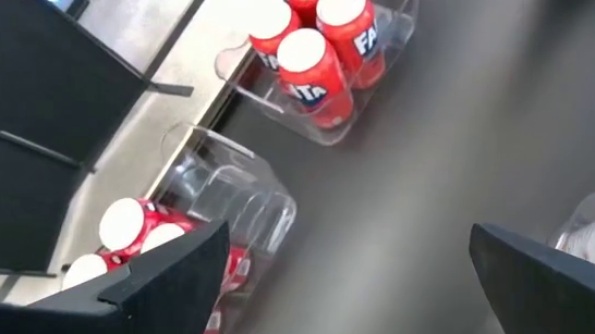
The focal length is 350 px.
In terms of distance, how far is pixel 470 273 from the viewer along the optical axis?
1.195 feet

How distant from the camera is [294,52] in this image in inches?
15.17

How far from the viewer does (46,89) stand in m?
1.568

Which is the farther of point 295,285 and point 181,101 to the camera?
point 181,101

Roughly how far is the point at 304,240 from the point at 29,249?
1.691 metres

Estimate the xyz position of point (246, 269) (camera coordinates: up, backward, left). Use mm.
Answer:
(-127, -437, 62)

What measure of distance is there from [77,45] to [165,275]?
1870 millimetres

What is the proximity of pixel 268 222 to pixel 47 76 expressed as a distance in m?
1.554

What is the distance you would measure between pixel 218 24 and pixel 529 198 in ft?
6.006

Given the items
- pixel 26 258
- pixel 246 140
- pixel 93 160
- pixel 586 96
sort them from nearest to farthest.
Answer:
pixel 586 96 → pixel 246 140 → pixel 26 258 → pixel 93 160

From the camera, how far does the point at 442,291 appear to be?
36.8 centimetres

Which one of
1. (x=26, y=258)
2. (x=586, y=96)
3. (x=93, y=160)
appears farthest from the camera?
(x=93, y=160)

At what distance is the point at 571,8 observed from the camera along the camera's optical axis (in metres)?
0.428

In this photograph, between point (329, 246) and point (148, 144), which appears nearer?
point (329, 246)

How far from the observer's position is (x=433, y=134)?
17.05 inches

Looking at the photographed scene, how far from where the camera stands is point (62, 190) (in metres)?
1.746

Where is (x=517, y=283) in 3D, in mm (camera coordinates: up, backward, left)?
(-28, -81, -53)

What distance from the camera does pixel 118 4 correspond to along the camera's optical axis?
227.8 centimetres

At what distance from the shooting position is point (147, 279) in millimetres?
68

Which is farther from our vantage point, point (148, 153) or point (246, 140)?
point (148, 153)

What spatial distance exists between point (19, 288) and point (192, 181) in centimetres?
176.0

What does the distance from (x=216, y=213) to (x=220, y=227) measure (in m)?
0.416

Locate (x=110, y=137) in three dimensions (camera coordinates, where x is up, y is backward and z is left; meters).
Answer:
(0.149, -1.863, 0.954)
